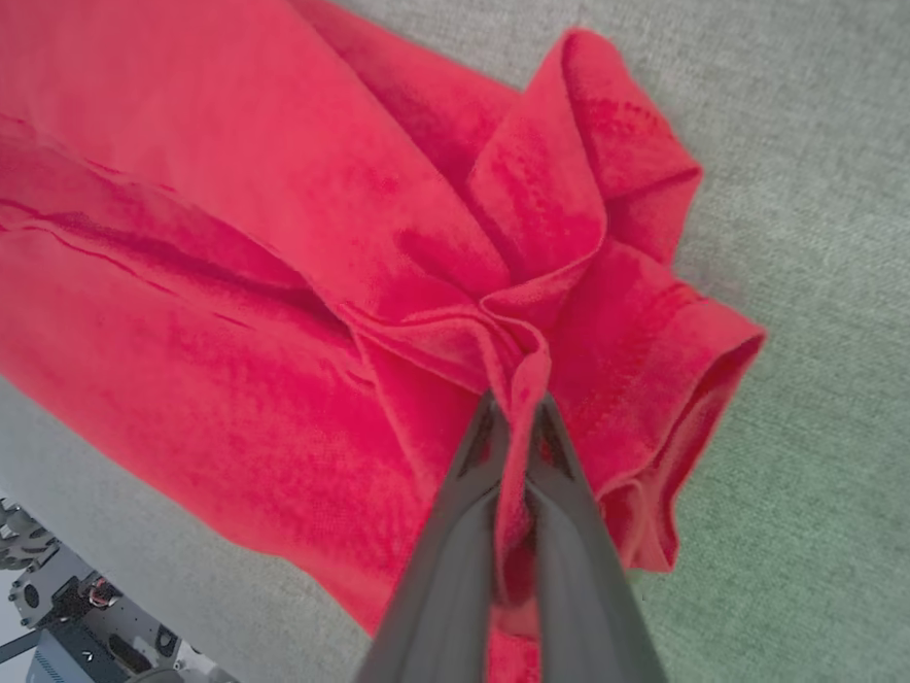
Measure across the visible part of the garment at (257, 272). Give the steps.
Real span ≈ 15.1 cm
Opposite edges: (174, 498), (353, 15)
Span in the image = √((353 − 174)² + (498 − 15)²) = 515 px
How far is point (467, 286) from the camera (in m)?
0.112
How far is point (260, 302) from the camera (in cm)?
14.1
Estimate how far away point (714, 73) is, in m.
0.113
